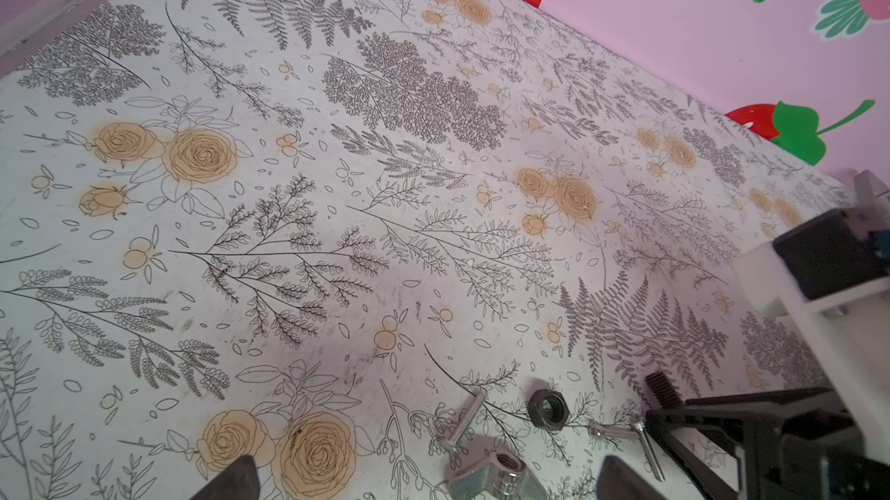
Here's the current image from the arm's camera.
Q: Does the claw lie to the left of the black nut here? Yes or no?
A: Yes.
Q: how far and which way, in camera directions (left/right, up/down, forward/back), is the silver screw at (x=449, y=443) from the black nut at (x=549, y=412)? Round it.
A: Left: 6 cm / down: 1 cm / back: 2 cm.
